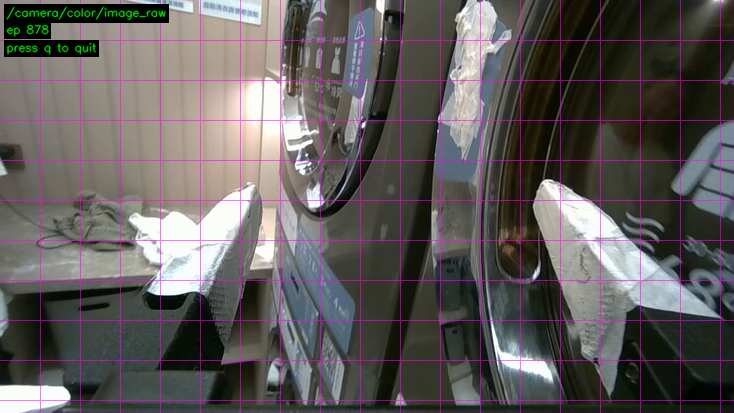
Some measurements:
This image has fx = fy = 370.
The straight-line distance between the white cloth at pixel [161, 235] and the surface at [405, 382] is 41.8 inches.
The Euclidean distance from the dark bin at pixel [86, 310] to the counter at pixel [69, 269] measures 6.3 inches.
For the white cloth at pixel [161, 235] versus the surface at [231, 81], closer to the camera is the white cloth at pixel [161, 235].
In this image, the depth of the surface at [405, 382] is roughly 14.3 inches.
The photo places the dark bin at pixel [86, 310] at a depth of 43.8 inches.
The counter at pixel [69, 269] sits 40.6 inches from the camera.
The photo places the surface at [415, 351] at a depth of 13.4 inches.
